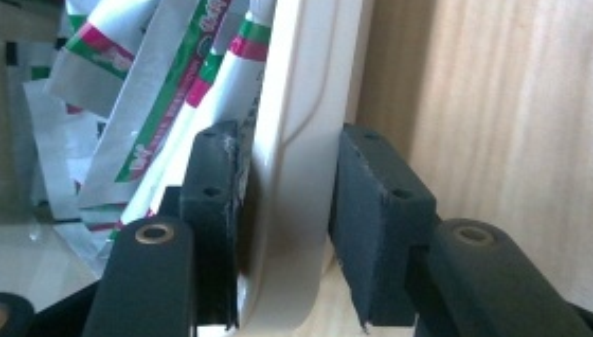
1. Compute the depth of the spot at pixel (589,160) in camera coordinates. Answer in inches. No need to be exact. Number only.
4
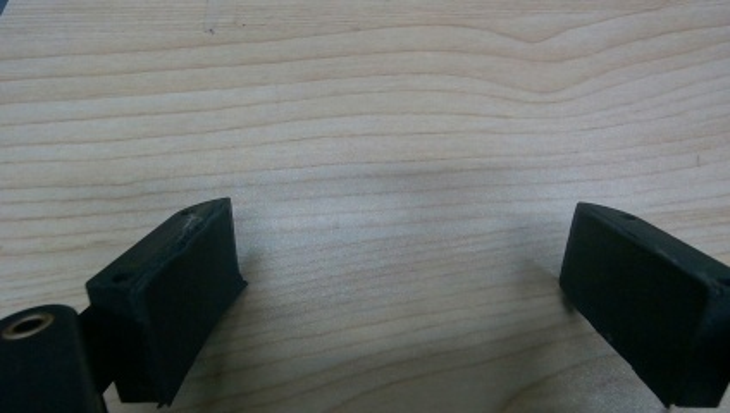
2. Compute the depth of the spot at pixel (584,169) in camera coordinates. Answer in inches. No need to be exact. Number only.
4
